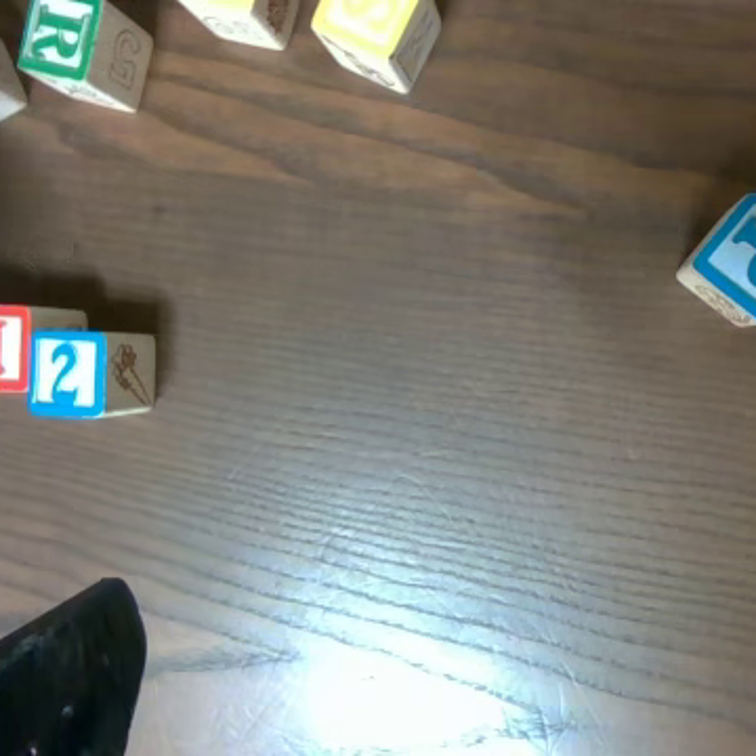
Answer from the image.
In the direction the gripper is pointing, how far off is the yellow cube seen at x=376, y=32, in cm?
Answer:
around 17.3 centimeters
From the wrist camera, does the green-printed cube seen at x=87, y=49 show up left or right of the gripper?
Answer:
left
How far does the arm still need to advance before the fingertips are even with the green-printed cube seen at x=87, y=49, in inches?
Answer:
around 7.3 inches
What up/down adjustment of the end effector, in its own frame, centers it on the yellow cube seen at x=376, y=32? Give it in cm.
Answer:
8.1 centimeters up
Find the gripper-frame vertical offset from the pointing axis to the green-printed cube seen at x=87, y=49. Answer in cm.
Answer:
7.6 centimeters up
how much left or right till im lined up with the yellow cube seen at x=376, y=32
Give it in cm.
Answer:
3.1 centimeters left
